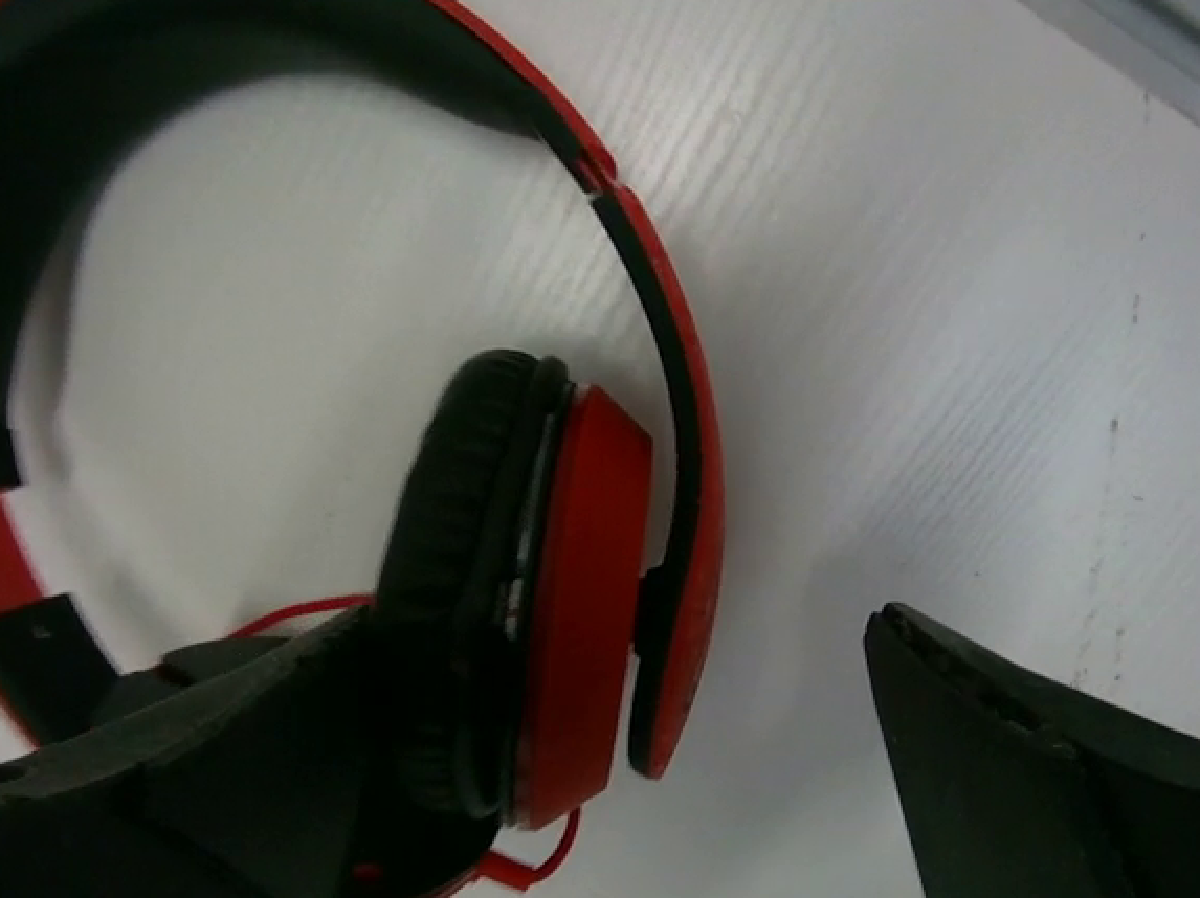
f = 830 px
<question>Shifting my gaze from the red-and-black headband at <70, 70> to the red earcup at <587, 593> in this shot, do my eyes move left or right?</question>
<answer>right</answer>
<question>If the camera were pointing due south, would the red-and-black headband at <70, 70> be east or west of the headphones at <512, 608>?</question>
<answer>east</answer>
